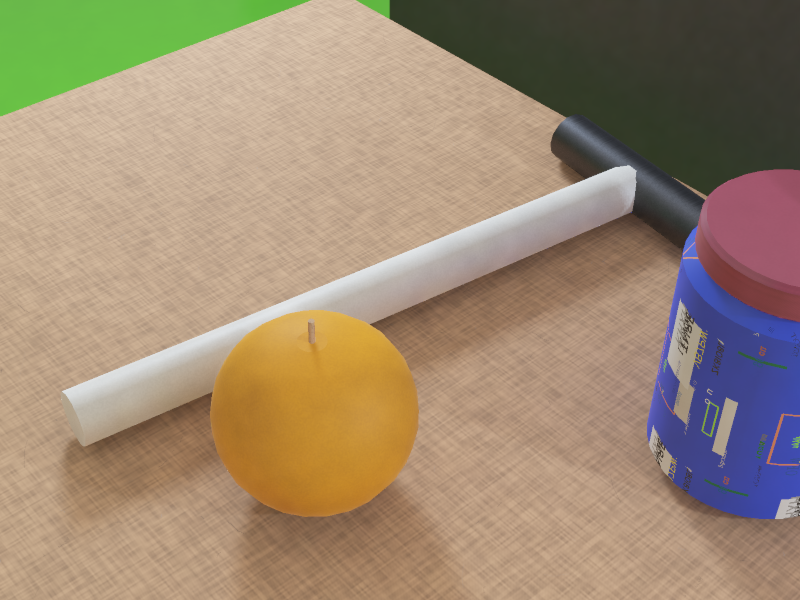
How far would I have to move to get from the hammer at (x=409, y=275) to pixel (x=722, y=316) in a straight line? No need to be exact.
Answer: Somewhere around 173 millimeters.
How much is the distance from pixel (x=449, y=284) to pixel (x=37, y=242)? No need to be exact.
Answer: ~212 millimeters
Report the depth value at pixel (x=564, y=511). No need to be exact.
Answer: Roughly 488 millimeters.
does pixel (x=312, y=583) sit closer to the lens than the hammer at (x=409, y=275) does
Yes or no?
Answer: yes
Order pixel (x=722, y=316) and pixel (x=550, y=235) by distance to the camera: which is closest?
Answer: Should be pixel (x=722, y=316).
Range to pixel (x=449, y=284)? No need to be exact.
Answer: 577 millimeters.
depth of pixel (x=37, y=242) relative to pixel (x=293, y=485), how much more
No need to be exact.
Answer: Pixel (x=37, y=242) sits 172 millimeters further back.
